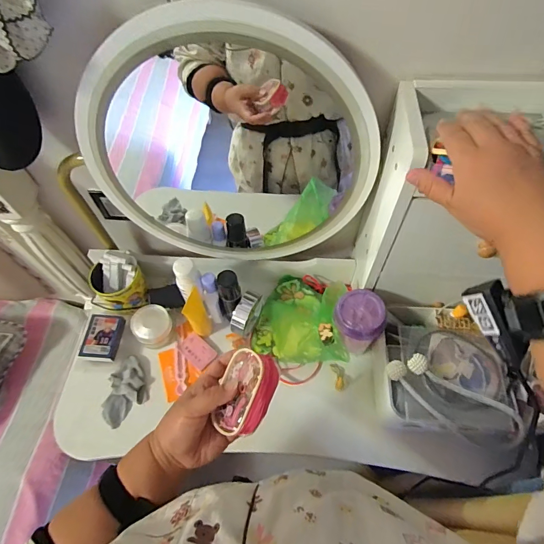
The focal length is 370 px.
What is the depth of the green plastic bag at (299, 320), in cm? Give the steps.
Edges: (250, 344), (344, 344)
Real size ≈ 16.5 cm
Size in the image = 344 - 250 = 94 px
Distance from the camera = focal length × real size / size in the image = 370 × 16.5 / 94 = 64.9 cm
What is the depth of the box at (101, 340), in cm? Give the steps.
Edges: (109, 315), (95, 360)
Real size ≈ 8.6 cm
Size in the image = √((109 - 95)² + (360 - 315)²) = 47 px
Distance from the camera = focal length × real size / size in the image = 370 × 8.6 / 47 = 67.7 cm
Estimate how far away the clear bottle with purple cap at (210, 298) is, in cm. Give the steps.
Edges: (206, 273), (216, 324)
Real size ≈ 9.4 cm
Size in the image = √((216 - 206)² + (324 - 273)²) = 52 px
Distance from the camera = focal length × real size / size in the image = 370 × 9.4 / 52 = 66.9 cm
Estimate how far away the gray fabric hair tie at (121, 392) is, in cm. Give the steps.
Edges: (144, 370), (101, 413)
Real size ≈ 10.6 cm
Size in the image = √((144 - 101)² + (413 - 370)²) = 61 px
Distance from the camera = focal length × real size / size in the image = 370 × 10.6 / 61 = 64.3 cm
